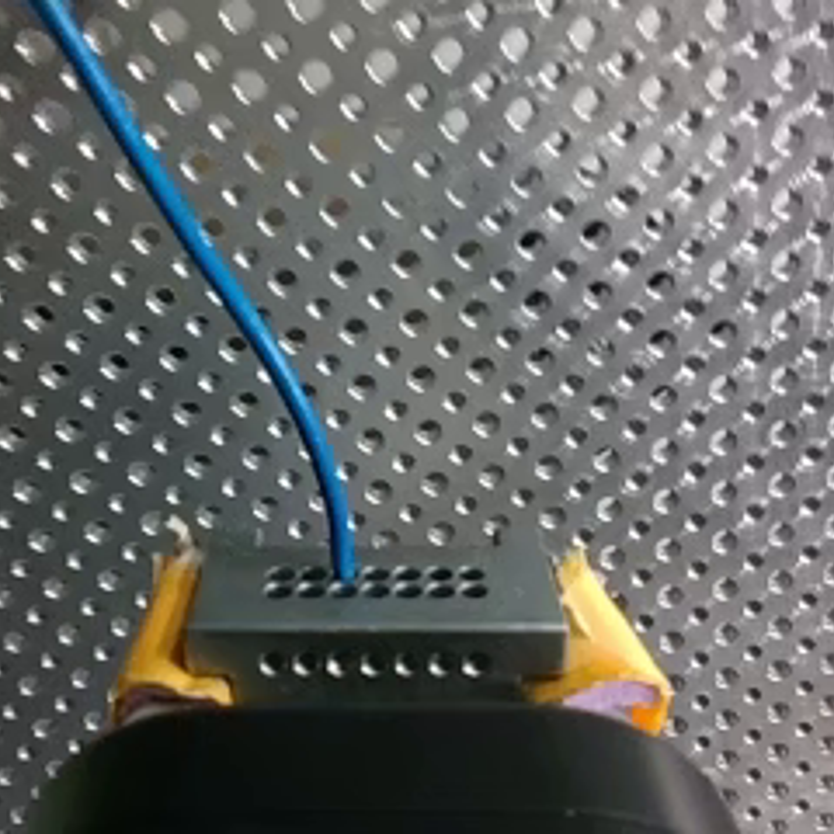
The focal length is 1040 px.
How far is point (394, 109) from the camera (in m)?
0.32
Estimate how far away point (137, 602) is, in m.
0.38
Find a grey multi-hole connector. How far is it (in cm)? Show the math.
Position in the image: (443, 623)
Opposite edges: (192, 622), (564, 622)
Apparent size = 564 - 192 = 372 px
True size ≈ 4.0 cm
Depth = focal length * true size / apparent size = 1040 * 4.0 / 372 = 11.2 cm
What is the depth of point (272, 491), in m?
0.37
